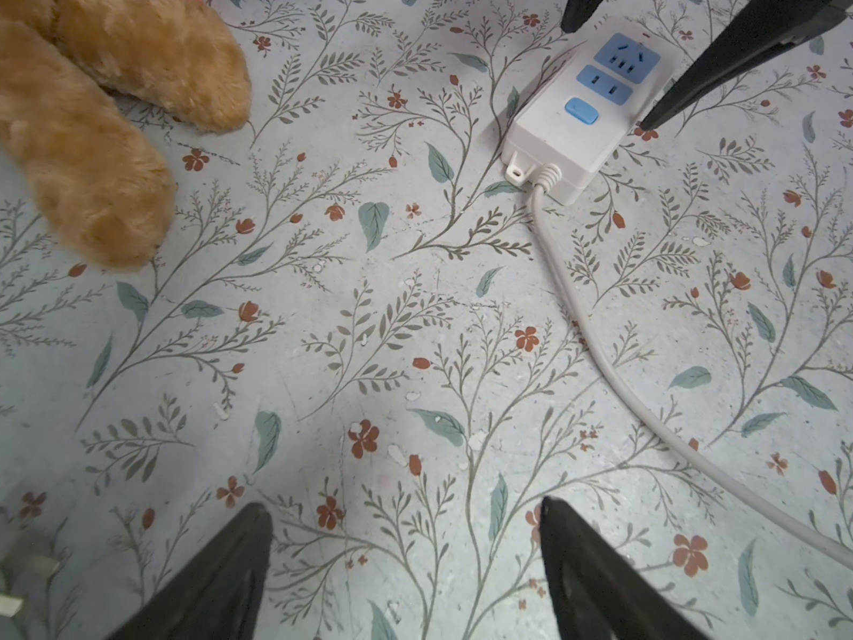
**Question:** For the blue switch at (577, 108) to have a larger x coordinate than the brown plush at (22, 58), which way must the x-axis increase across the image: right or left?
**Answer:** right

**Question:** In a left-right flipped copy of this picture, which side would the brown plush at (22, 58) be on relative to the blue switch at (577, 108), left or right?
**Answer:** right

